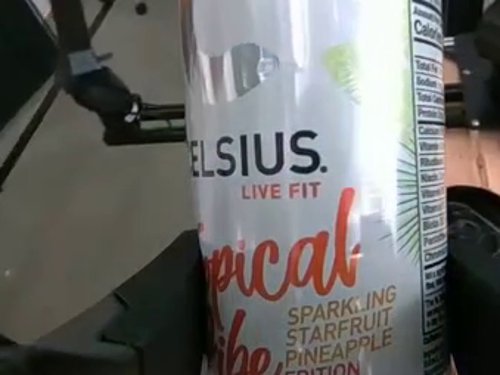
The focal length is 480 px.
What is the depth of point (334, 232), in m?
0.078
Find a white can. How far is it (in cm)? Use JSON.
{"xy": [313, 12], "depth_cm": 7.7}
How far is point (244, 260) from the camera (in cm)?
8.0
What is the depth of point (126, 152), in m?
2.062
